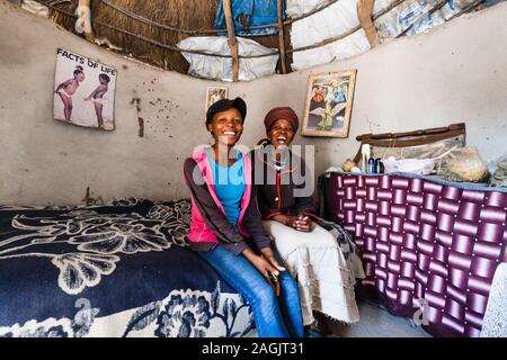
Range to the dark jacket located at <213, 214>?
The distance between the lens and the dark jacket located at <213, 214> is 1.41 meters.

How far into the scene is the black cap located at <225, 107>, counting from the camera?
Measured from the camera, the black cap located at <225, 107> is 1.57 meters away.

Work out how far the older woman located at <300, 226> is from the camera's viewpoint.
The depth of the older woman located at <300, 226> is 1.62 meters.

